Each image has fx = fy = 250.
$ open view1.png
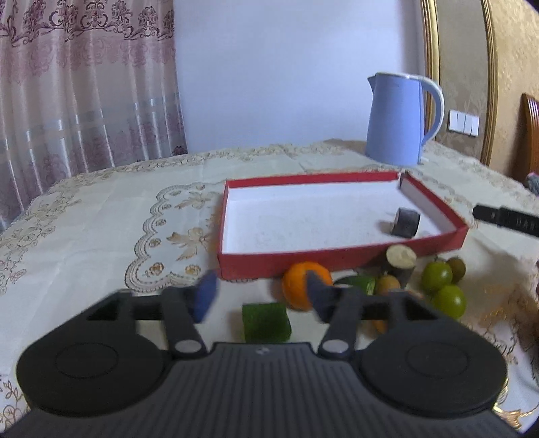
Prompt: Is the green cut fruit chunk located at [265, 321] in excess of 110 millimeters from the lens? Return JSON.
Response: {"estimate": true}

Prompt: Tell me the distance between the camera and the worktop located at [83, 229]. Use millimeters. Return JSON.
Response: {"estimate_mm": 339}

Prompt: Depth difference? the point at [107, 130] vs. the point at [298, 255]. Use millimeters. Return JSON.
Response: {"estimate_mm": 593}

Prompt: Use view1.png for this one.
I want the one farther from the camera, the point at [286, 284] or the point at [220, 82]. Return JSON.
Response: {"estimate": "point at [220, 82]"}

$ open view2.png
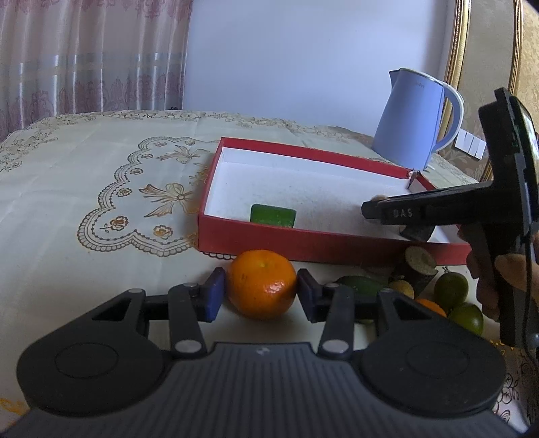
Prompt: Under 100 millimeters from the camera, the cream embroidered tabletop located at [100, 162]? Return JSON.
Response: {"estimate": false}

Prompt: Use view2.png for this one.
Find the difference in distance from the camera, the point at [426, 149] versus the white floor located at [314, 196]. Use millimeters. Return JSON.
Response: {"estimate_mm": 202}

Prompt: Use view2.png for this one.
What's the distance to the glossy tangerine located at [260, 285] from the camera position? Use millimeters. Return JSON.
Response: {"estimate_mm": 130}

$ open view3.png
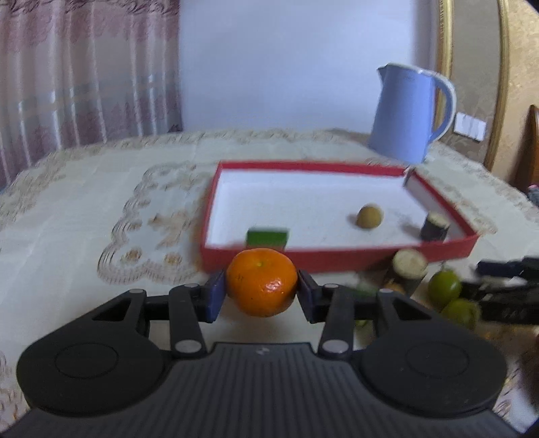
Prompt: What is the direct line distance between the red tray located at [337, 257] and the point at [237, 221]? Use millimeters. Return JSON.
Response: {"estimate_mm": 124}

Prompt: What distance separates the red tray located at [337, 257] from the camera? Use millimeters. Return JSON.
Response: {"estimate_mm": 205}

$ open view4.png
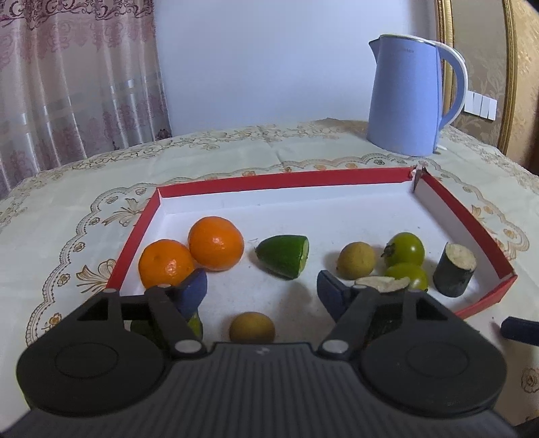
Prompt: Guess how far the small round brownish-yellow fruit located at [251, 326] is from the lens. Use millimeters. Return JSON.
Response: {"estimate_mm": 133}

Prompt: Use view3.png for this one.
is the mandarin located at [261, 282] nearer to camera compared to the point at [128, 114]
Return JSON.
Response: {"estimate": true}

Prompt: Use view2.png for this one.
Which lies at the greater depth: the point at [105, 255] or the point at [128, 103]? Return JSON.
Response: {"estimate": "point at [128, 103]"}

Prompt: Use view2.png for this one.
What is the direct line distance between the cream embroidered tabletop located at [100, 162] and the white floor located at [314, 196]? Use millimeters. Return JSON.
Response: {"estimate_mm": 289}

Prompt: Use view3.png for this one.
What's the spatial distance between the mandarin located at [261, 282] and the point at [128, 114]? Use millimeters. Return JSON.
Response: {"estimate_mm": 1097}

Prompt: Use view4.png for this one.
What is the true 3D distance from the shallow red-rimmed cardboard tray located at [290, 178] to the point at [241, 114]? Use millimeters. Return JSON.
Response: {"estimate_mm": 937}

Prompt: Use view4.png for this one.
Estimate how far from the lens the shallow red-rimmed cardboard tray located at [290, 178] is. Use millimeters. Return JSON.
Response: {"estimate_mm": 269}

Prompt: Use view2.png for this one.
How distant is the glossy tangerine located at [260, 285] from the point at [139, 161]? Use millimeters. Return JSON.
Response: {"estimate_mm": 265}

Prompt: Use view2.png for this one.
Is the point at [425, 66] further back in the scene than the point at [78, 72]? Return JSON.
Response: {"estimate": true}

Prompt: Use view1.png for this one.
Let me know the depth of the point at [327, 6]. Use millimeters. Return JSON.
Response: {"estimate_mm": 836}

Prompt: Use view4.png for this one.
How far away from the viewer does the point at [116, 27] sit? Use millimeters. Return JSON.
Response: {"estimate_mm": 733}

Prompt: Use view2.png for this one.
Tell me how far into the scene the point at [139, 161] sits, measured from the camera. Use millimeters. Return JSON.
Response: {"estimate_mm": 306}

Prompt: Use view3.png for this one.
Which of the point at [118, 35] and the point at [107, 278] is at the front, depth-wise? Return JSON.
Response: {"estimate": "point at [107, 278]"}

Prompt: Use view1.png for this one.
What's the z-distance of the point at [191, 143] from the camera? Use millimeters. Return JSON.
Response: {"estimate_mm": 1350}

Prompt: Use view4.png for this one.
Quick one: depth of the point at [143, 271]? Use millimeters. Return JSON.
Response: {"estimate_mm": 161}

